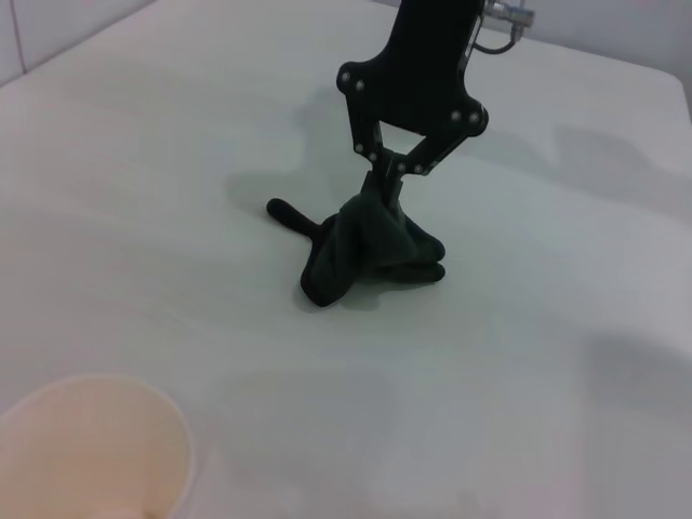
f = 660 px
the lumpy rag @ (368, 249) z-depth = 39.8 centimetres
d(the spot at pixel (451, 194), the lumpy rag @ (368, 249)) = 15.5 centimetres
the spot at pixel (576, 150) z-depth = 61.2 centimetres
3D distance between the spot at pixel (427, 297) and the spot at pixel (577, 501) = 15.0 centimetres
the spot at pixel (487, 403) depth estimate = 37.0 centimetres
